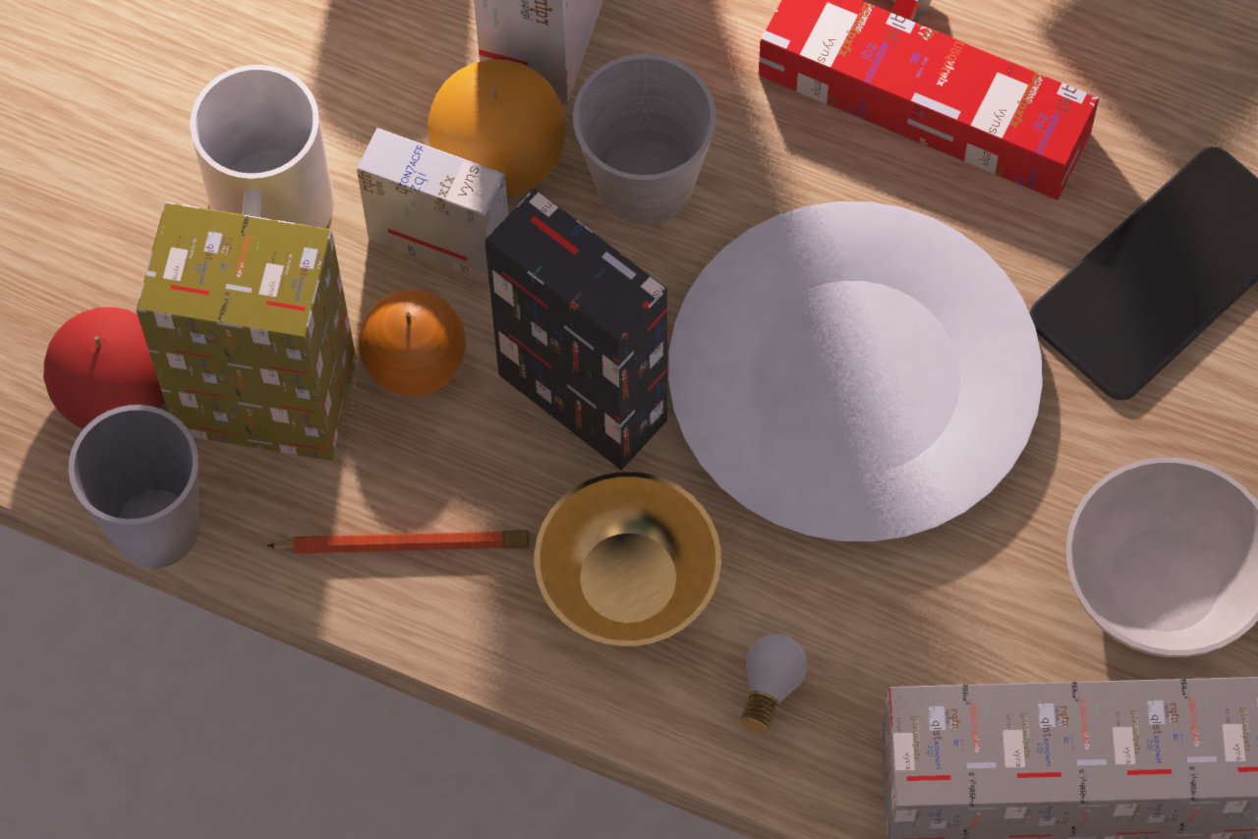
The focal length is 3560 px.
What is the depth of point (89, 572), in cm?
272.8
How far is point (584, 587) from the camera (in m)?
1.945
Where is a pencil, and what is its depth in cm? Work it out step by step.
Location: (405, 541)
Endpoints: (267, 545), (528, 538)
Size in the image = sqrt((528 - 267)^2 + (545 - 538)^2) = 261 px
True size ≈ 14.3 cm
Distance = focal length * true size / size in the image = 3560 * 14.3 / 261 = 195.0 cm
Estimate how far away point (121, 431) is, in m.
1.911
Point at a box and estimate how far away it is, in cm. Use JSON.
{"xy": [249, 329], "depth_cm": 183.4}
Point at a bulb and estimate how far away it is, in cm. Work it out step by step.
Location: (771, 678)
Endpoints: (770, 724), (779, 634)
Size in the image = sqrt((779 - 770)^2 + (724 - 634)^2) = 90 px
True size ≈ 4.8 cm
Distance = focal length * true size / size in the image = 3560 * 4.8 / 90 = 189.9 cm
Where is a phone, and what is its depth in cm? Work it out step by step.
Location: (1157, 276)
Endpoints: (1119, 225), (1211, 323)
Size in the image = sqrt((1211 - 1119)^2 + (323 - 225)^2) = 134 px
True size ≈ 7.7 cm
Distance = focal length * true size / size in the image = 3560 * 7.7 / 134 = 204.6 cm
